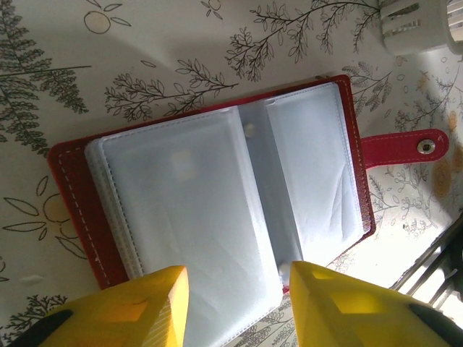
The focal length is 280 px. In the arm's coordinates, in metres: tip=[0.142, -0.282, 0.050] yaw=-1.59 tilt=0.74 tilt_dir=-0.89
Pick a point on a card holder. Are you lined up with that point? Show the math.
Card holder: at (217, 217)
Where the gripper would land if lowered straight down: (208, 261)
Gap right in the image ≈ 0.005 m
Gap up in the image ≈ 0.017 m
Image right, in the arm's axes = (cos(yaw), sin(yaw)) = (cos(-1.59), sin(-1.59)) = (-0.019, -1.000)
Image up, in the arm's axes = (-sin(yaw), cos(yaw)) = (1.000, -0.019)
Move = gap right · image right + gap up · image up = 0.005 · (-0.019, -1.000) + 0.017 · (1.000, -0.019) = (0.017, -0.005) m
Goal = tip + move = (0.142, -0.282) + (0.017, -0.005) = (0.159, -0.287) m
Distance to move = √(0.017² + (-0.005)²) = 0.018 m
Lined up (within 0.02 m)? 0.018 < 0.02, so yes
